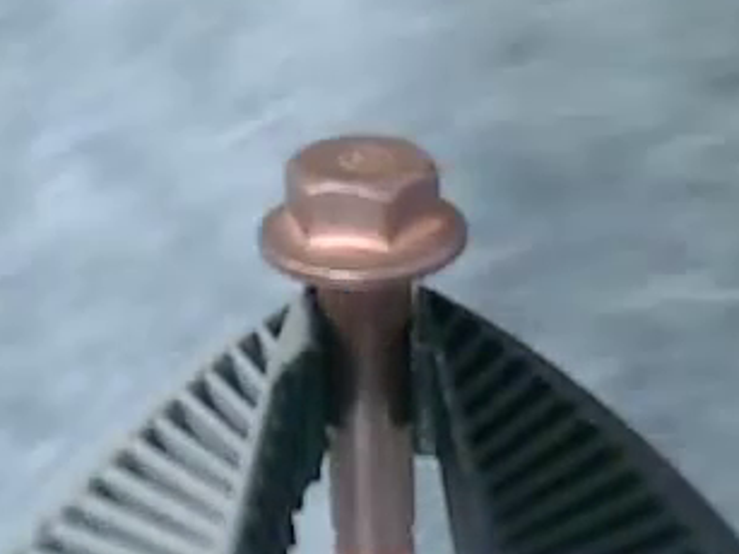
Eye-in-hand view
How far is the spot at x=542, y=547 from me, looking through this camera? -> The spot at x=542, y=547 sits about 89mm away.
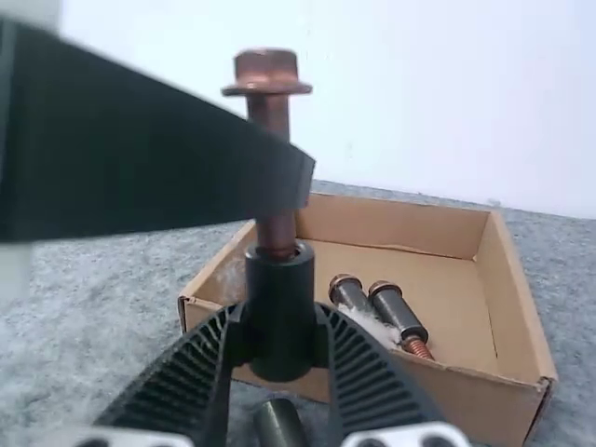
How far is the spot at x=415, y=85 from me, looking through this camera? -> The spot at x=415, y=85 sits about 395mm away.
